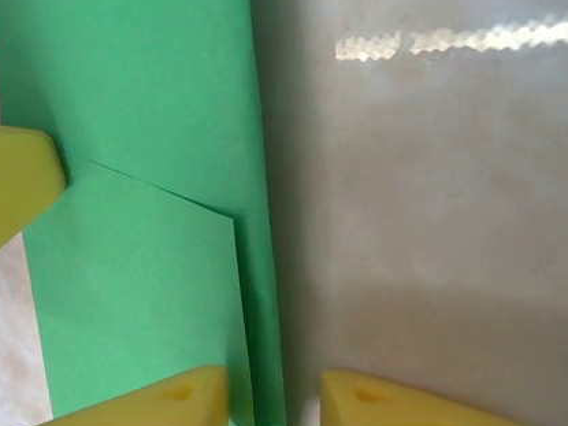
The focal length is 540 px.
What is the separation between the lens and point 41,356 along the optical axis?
0.521ft

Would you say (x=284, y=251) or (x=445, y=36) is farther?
(x=284, y=251)

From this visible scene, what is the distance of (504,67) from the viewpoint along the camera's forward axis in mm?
61

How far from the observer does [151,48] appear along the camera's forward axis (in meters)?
0.09

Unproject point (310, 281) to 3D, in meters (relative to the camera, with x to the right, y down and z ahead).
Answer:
(0.004, 0.011, 0.087)

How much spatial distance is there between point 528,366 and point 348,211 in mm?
31

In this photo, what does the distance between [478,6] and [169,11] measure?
4.7 centimetres

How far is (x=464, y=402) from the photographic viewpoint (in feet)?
0.25

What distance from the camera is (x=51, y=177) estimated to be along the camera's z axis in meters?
0.11

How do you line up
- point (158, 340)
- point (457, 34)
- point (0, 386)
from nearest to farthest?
point (457, 34), point (158, 340), point (0, 386)

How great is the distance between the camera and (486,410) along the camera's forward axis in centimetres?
7.5

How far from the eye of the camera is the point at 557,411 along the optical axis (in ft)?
0.23

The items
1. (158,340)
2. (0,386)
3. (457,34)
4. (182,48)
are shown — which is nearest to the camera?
(457,34)

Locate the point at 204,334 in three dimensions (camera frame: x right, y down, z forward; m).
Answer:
(-0.015, 0.023, 0.103)

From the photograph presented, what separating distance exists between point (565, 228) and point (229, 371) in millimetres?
64

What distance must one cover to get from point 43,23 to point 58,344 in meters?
0.09

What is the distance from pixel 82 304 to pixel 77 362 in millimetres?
21

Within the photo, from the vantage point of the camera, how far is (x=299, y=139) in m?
0.08

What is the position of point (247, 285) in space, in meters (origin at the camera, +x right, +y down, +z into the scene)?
(-0.006, 0.012, 0.092)

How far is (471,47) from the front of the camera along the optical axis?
6.2 centimetres

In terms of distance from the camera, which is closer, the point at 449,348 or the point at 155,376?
the point at 449,348

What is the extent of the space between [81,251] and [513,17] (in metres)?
0.10

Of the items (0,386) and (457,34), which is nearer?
(457,34)
